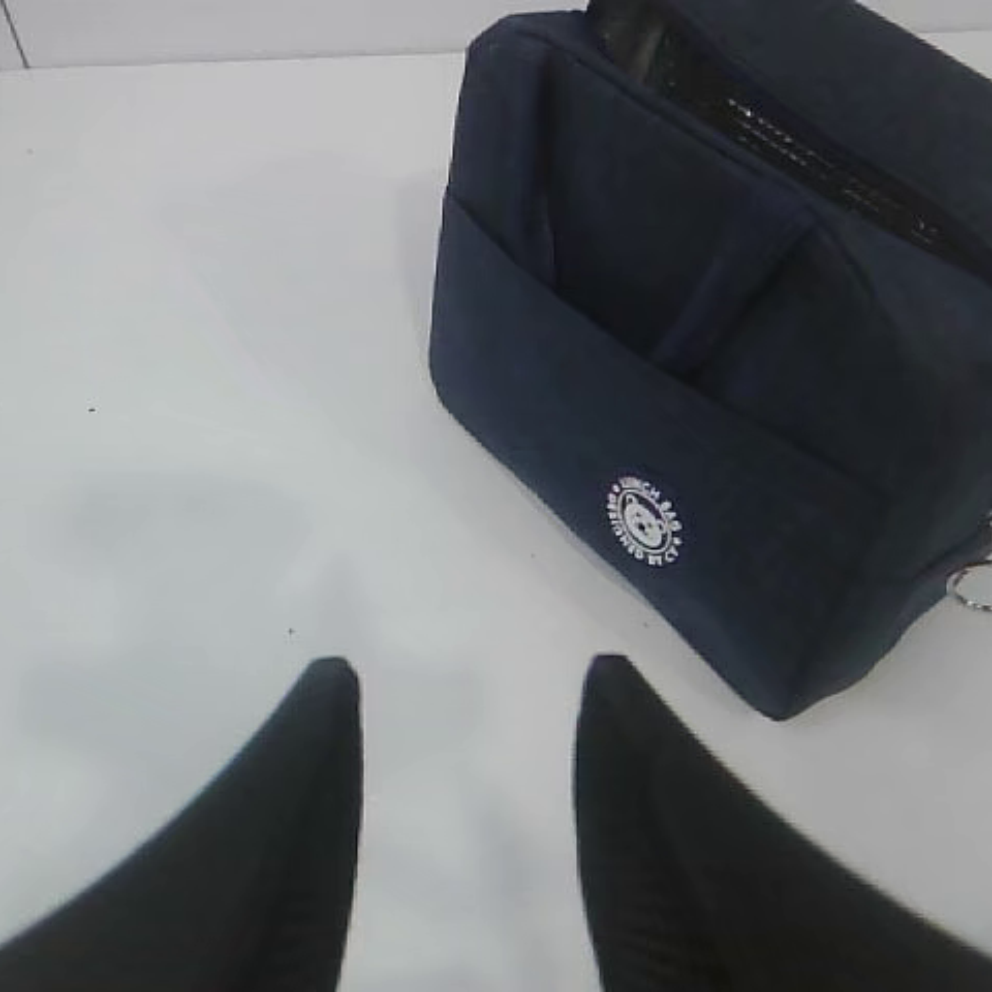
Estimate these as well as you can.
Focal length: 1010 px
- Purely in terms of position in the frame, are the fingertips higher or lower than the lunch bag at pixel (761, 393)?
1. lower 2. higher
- 1. lower
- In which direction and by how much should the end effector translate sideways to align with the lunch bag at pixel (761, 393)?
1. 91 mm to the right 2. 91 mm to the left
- 1. 91 mm to the right
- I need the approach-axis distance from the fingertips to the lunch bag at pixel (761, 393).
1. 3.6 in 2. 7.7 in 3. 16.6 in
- 2. 7.7 in
